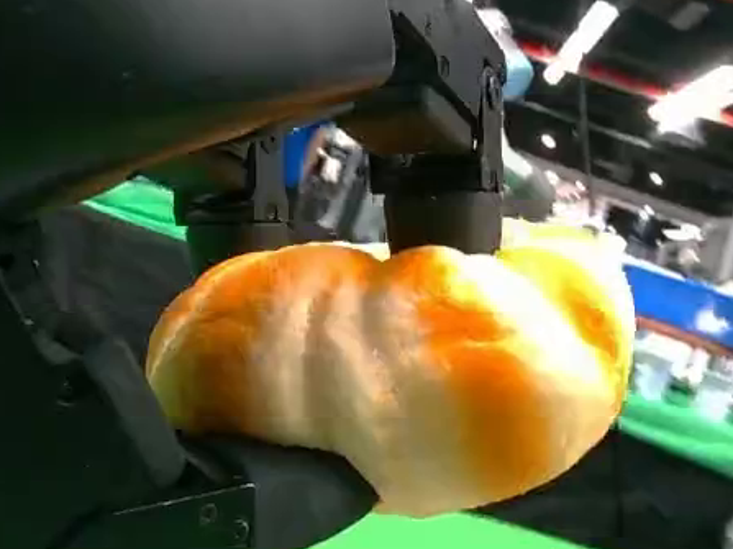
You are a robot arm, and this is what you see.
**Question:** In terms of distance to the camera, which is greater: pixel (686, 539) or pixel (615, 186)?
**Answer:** Probably pixel (615, 186).

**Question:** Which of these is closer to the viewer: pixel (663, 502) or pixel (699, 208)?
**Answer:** Should be pixel (663, 502).

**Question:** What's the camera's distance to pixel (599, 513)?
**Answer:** The camera is 77.8 cm from pixel (599, 513).

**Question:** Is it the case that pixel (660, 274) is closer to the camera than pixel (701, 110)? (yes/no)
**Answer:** yes

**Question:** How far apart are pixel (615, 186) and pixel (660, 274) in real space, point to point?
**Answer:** It comes to 474.7 cm.

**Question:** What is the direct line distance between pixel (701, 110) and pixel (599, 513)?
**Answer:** 515.1 cm or so.

